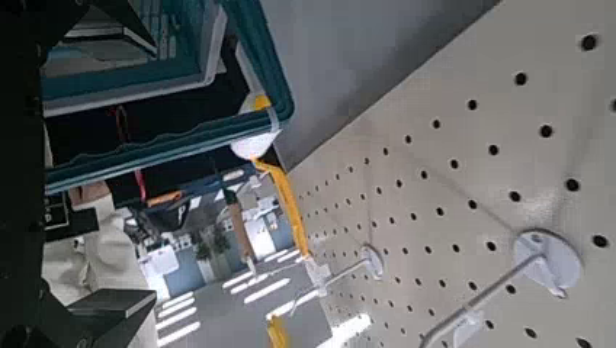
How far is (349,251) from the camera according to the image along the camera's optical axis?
36.8cm

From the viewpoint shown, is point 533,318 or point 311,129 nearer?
point 533,318

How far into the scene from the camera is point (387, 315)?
13.39 inches

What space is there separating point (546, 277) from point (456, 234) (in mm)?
58

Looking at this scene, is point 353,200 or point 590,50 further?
point 353,200

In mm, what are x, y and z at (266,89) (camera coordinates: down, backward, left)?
(-58, -205, 28)

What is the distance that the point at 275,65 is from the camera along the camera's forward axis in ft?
0.67

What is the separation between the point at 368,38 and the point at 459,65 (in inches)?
4.52

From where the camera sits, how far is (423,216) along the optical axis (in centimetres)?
24.4

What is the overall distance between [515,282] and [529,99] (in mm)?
112

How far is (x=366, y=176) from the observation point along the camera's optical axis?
0.29 m

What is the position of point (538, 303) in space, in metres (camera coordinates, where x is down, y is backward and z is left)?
(0.075, -0.184, -0.134)

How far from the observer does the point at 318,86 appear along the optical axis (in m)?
0.37

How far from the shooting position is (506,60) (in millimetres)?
158

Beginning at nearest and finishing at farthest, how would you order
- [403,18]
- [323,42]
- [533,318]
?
1. [533,318]
2. [403,18]
3. [323,42]

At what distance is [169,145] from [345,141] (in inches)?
6.93

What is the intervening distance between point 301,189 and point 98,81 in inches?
10.11

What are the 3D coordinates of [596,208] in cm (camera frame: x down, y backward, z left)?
(1.4, -14.5, -13.2)

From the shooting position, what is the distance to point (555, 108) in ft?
0.48

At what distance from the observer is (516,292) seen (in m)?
0.19

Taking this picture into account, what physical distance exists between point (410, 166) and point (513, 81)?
94 millimetres

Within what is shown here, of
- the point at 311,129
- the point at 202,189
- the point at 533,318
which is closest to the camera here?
the point at 533,318

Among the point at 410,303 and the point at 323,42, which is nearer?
the point at 410,303
